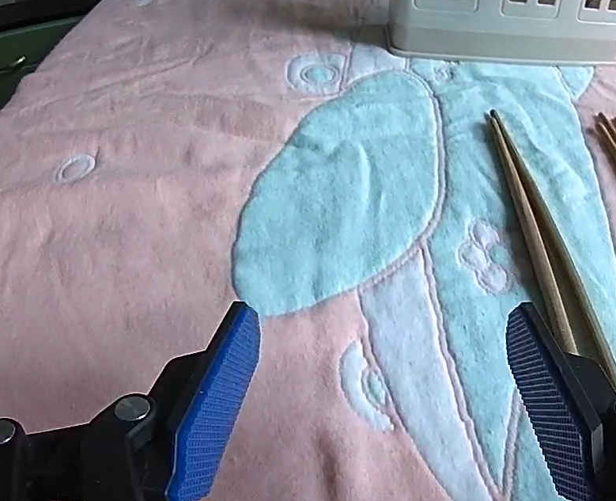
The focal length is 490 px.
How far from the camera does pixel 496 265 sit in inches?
8.21

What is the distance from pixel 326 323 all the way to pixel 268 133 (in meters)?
0.13

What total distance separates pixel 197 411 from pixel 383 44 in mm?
326

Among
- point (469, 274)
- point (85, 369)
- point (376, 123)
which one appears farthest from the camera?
point (376, 123)

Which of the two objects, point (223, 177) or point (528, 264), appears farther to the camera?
point (223, 177)

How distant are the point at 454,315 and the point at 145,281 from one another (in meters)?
0.14

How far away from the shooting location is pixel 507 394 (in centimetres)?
16.9

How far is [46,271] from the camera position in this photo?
0.718ft

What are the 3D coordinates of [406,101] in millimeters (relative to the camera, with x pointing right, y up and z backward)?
(61, 93, -290)

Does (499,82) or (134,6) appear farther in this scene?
(134,6)

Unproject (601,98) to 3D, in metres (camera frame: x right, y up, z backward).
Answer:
(0.201, 0.102, -0.280)

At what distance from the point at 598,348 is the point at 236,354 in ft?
0.48

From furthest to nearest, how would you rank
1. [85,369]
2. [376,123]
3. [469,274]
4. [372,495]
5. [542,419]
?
1. [376,123]
2. [469,274]
3. [85,369]
4. [372,495]
5. [542,419]

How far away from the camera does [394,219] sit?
0.23 m

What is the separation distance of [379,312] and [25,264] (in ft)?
0.58

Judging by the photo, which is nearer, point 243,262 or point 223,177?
point 243,262

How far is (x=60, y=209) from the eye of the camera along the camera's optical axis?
0.24 meters

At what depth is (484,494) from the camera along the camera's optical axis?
0.480ft

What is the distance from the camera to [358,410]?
171 millimetres

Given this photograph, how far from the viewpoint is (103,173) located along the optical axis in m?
0.26

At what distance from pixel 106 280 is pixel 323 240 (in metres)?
0.10

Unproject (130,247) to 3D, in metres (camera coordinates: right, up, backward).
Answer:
(-0.086, 0.000, -0.226)

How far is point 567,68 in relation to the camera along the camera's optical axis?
313mm
